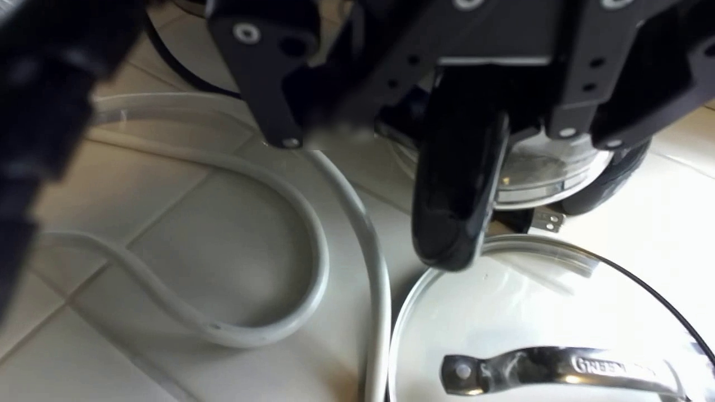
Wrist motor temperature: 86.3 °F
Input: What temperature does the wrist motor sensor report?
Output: 86.3 °F
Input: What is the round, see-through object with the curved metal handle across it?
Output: It is a glass lid, like one for a cooking pot.
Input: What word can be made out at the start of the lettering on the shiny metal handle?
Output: GREEN
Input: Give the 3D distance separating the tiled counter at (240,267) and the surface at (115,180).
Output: approx. 143 millimetres
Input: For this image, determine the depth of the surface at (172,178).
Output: approx. 354 millimetres
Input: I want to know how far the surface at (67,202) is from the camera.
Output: approx. 336 millimetres
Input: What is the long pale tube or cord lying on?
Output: The long pale tube or cord is lying on a tiled surface.
